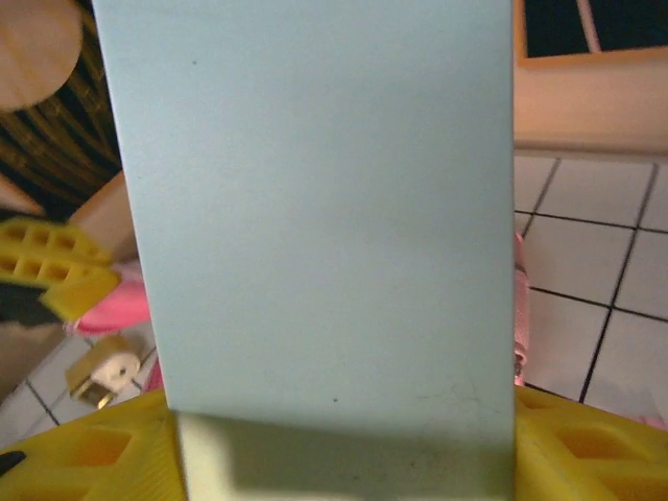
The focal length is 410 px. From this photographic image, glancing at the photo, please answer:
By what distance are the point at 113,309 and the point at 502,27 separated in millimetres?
307

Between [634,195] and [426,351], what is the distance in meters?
0.491

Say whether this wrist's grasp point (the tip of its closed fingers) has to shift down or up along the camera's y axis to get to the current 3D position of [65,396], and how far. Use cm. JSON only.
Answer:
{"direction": "down", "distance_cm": 17.1}

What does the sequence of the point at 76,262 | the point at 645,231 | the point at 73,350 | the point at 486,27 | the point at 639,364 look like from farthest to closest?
the point at 73,350
the point at 645,231
the point at 639,364
the point at 76,262
the point at 486,27

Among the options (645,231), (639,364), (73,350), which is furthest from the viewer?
(73,350)

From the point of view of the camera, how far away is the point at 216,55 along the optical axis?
0.201ft

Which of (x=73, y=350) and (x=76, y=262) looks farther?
(x=73, y=350)

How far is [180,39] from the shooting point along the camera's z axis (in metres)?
0.061

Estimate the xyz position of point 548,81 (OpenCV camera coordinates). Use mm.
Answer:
(258, -207, 490)

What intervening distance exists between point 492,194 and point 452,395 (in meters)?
0.033

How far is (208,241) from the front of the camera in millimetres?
66

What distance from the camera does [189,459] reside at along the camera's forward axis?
0.073 m

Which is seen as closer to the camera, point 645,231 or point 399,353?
point 399,353

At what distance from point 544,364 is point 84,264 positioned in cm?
36.9

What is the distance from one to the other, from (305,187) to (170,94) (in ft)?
0.082

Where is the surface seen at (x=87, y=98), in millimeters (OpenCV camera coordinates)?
(-432, -274, 716)

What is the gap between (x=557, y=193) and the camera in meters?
0.482

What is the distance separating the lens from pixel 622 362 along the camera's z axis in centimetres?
34.3

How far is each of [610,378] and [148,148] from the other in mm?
396

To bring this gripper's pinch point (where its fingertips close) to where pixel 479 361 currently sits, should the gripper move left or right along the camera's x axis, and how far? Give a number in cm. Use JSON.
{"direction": "right", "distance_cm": 2.2}

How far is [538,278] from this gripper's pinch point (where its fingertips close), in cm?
39.0

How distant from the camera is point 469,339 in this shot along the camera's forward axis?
66 mm

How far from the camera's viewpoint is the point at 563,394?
0.345 metres

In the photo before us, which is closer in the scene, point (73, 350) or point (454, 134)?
point (454, 134)

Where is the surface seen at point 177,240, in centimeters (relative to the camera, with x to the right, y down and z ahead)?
(-2.5, -0.2, 6.7)

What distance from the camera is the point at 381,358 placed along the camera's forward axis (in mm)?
67

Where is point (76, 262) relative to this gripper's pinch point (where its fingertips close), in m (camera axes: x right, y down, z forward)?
(-0.147, -0.030, 0.138)
